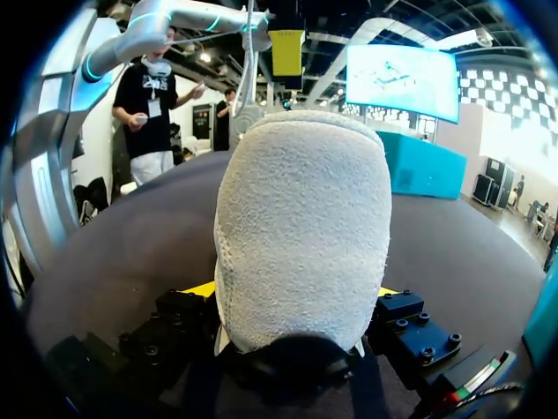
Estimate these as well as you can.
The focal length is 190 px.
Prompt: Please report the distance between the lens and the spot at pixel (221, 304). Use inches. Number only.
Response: 2.5

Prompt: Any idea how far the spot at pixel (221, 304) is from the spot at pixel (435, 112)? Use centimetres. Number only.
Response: 164.8

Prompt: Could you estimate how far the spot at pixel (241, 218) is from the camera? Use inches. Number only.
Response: 2.3

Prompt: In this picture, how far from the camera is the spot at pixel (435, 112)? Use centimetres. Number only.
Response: 88.5

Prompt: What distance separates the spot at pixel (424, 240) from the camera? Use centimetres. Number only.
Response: 20.1

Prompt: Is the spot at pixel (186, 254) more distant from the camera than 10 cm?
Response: Yes.

